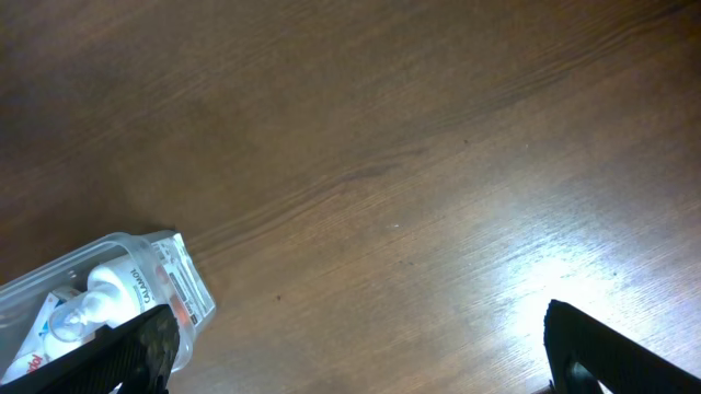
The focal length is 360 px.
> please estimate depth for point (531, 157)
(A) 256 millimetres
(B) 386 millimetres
(B)
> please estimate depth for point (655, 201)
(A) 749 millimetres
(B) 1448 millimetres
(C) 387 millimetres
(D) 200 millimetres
(C)
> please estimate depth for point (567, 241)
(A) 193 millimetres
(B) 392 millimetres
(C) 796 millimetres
(B)
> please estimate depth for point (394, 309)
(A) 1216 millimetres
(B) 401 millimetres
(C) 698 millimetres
(B)
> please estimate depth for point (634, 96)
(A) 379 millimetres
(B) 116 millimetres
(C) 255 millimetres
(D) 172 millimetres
(A)
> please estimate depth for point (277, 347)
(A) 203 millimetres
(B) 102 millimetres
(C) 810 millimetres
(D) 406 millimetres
(D)
